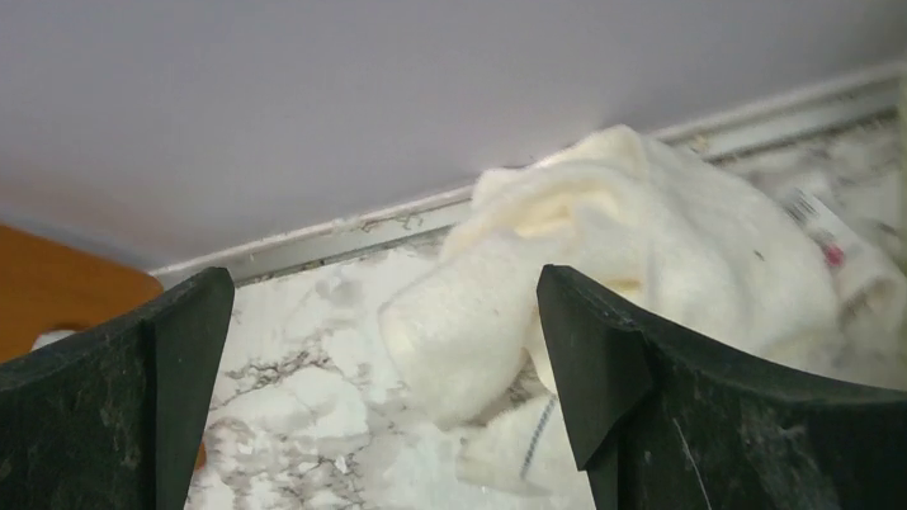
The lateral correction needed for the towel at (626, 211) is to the right.
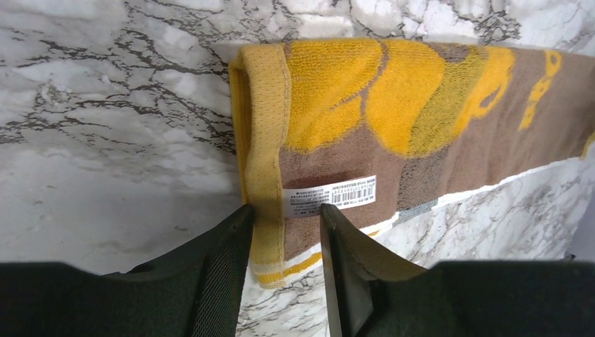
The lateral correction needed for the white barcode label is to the right.
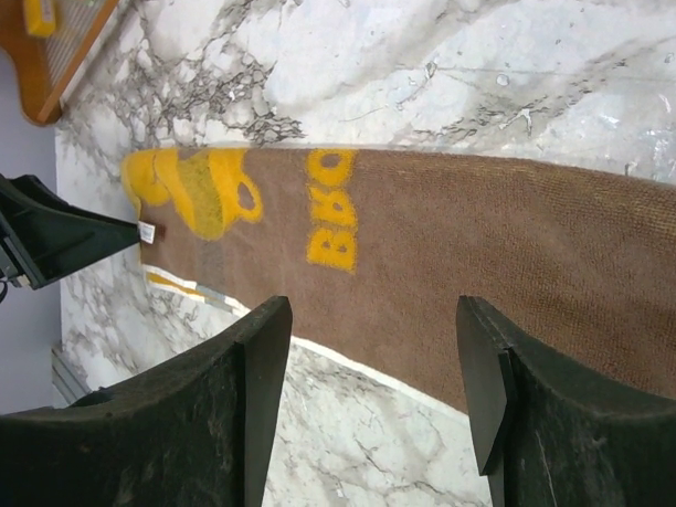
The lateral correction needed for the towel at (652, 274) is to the right.
